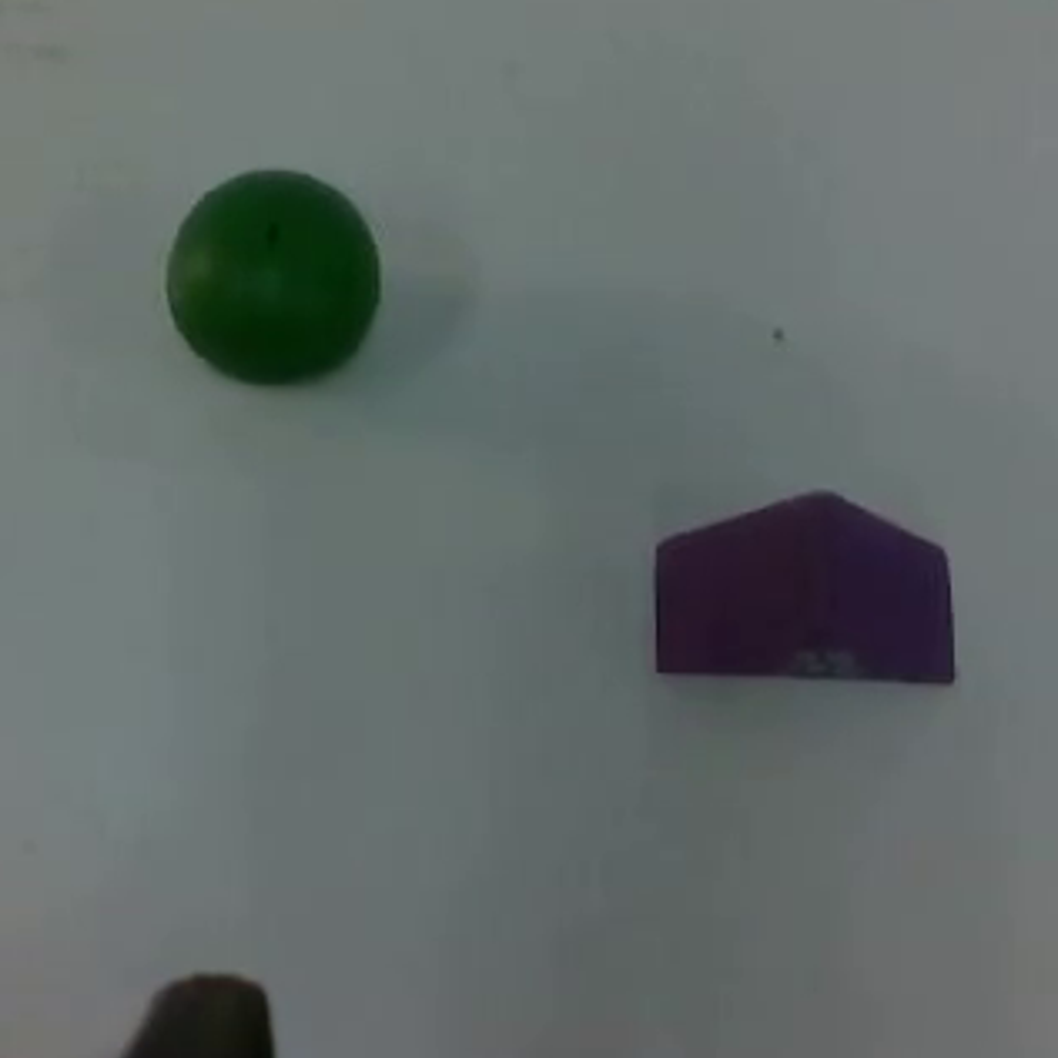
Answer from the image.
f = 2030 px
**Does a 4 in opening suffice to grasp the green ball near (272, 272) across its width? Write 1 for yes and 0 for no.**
1

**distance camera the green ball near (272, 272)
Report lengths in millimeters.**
It's about 410 mm away.

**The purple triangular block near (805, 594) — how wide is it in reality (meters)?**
Probably around 0.035 m.

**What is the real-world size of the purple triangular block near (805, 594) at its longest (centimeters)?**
5.8 cm end to end.

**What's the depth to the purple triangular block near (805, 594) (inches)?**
15.2 in or so.

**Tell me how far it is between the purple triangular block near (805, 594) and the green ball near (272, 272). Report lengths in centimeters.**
It comes to 12.3 cm.

